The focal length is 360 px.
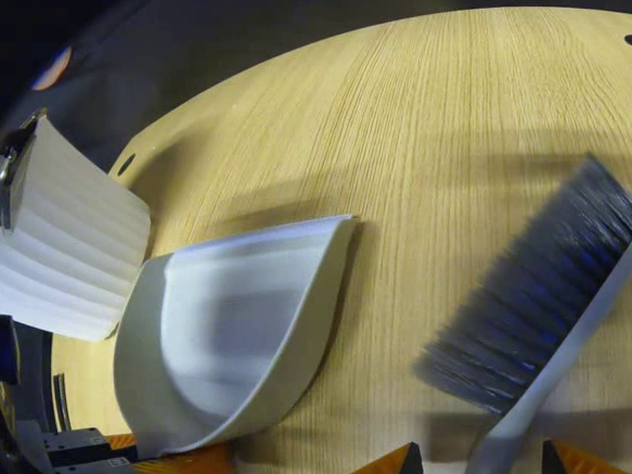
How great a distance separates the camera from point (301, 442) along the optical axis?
165 mm

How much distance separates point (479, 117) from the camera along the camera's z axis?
212 mm

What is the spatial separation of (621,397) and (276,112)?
38.6 centimetres

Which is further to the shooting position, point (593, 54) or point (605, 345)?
point (593, 54)

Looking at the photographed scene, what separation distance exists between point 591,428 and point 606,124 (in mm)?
213

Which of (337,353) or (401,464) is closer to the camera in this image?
(401,464)

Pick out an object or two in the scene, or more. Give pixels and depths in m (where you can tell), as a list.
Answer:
- dustpan [237, 327]: 0.225 m
- broom [532, 306]

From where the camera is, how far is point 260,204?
10.80 inches

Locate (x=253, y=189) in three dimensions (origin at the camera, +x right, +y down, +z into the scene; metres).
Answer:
(-0.055, -0.046, 0.291)

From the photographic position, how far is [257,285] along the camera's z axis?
23.0 centimetres

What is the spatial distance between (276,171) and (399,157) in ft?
0.348

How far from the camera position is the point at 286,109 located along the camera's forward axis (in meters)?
0.342

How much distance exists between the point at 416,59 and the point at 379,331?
282 millimetres

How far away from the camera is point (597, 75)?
185mm

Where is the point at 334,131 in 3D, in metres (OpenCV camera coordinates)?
(0.008, -0.096, 0.276)

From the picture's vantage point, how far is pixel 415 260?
7.07 inches

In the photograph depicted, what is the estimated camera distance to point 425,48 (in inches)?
11.71

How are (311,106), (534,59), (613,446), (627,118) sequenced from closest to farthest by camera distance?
(613,446)
(627,118)
(534,59)
(311,106)
